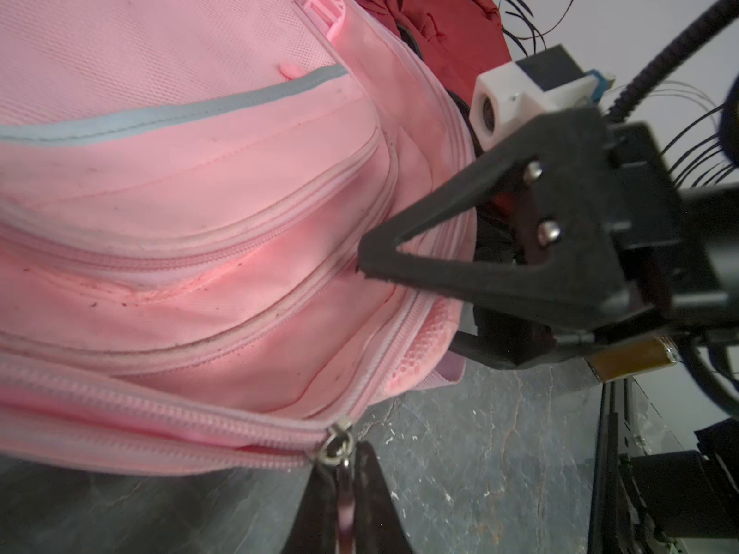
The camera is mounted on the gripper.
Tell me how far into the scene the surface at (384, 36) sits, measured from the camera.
22.1 centimeters or so.

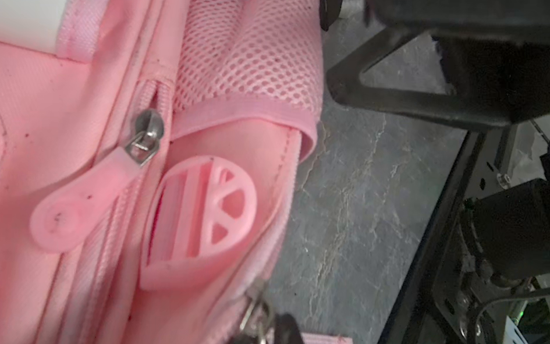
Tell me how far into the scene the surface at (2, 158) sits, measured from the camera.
10.0 centimeters or so.

